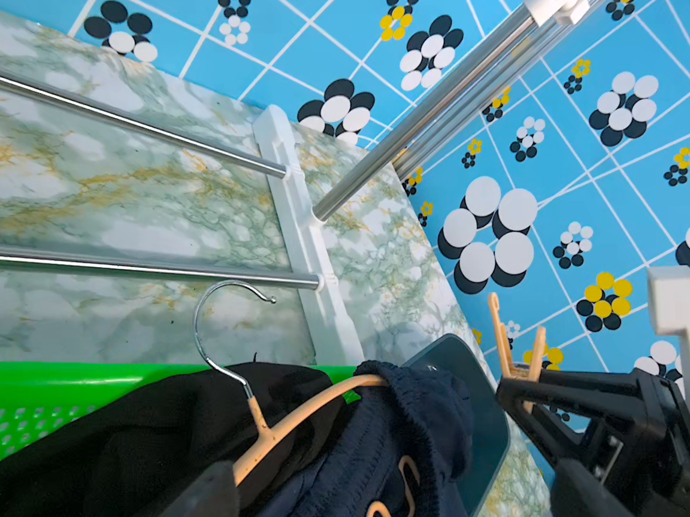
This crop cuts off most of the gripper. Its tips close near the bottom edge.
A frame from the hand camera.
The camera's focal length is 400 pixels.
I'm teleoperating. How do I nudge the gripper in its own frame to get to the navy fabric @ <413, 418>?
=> 2.0 cm right, 14.1 cm down, 14.7 cm forward
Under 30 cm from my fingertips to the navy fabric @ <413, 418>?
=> yep
